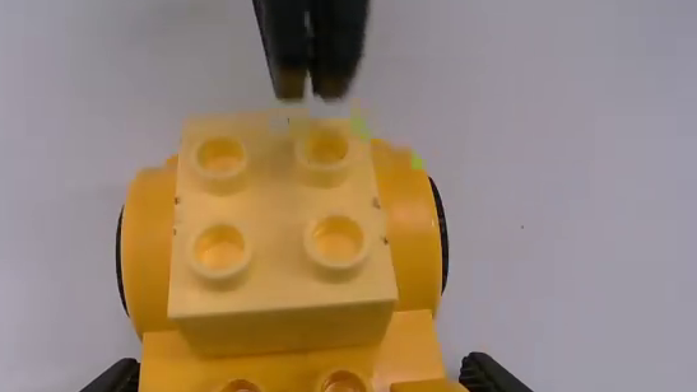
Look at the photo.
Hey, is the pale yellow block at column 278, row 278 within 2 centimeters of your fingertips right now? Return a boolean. False
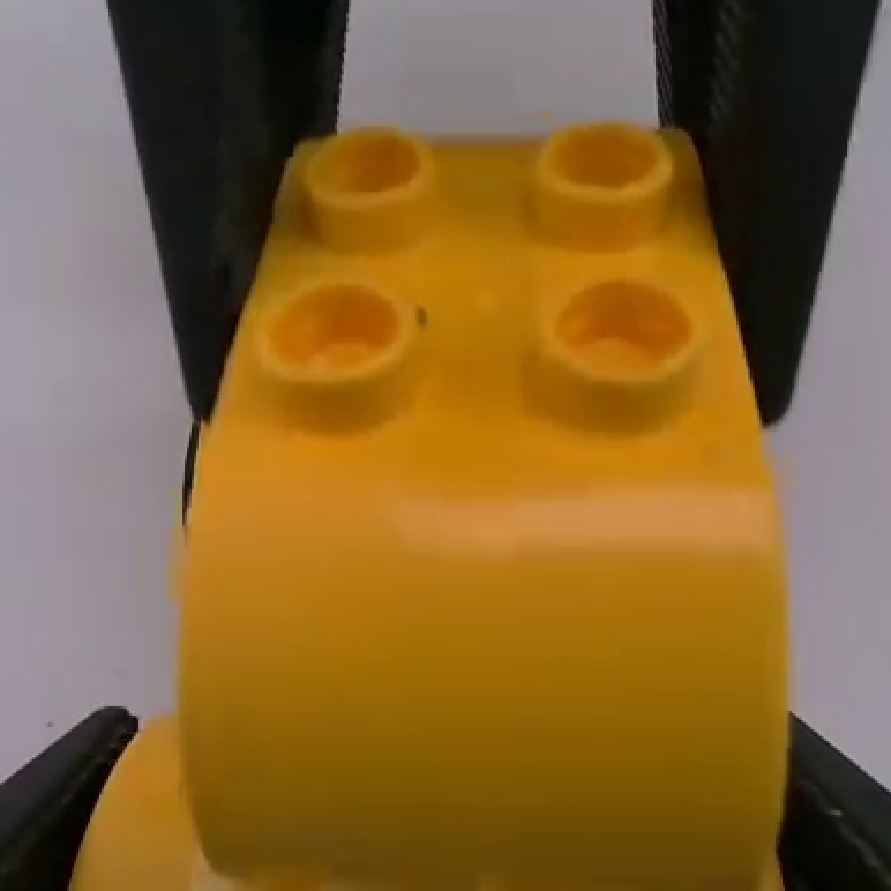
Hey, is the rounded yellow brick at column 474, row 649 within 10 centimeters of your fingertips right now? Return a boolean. True
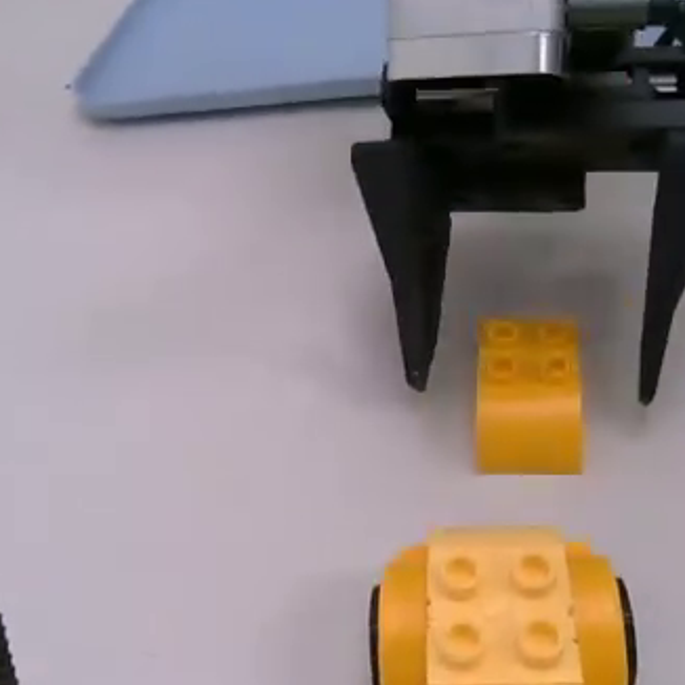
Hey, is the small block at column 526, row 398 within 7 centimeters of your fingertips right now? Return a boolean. False
